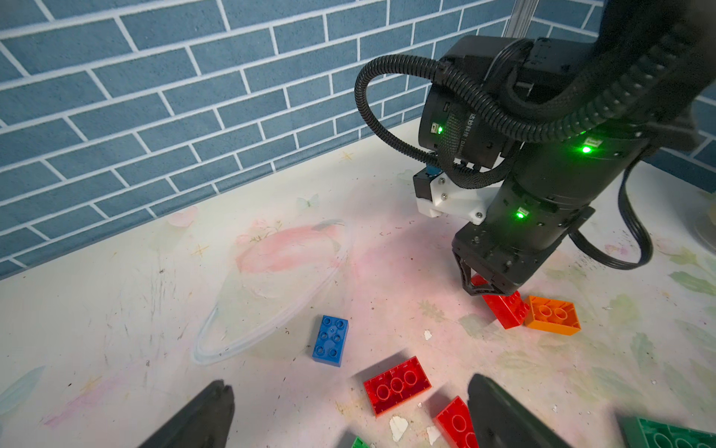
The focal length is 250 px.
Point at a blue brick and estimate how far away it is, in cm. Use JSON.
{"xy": [330, 340], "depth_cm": 29.2}
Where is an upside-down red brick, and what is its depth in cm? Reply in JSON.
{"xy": [398, 385], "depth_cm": 26.4}
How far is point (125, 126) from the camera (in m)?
0.38
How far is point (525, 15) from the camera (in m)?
0.56
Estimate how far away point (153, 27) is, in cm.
32.4
